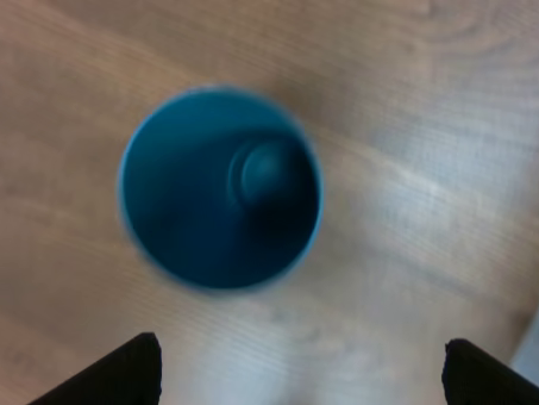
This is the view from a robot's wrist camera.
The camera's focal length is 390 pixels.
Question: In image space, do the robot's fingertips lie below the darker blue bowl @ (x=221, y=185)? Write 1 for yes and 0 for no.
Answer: 1.

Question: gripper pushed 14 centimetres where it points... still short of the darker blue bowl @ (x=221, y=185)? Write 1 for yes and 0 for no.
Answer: 1

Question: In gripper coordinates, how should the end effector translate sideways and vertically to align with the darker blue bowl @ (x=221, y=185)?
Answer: Shift 6.4 centimetres to the left and 3.7 centimetres down.

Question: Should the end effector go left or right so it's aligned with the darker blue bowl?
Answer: The answer is left.

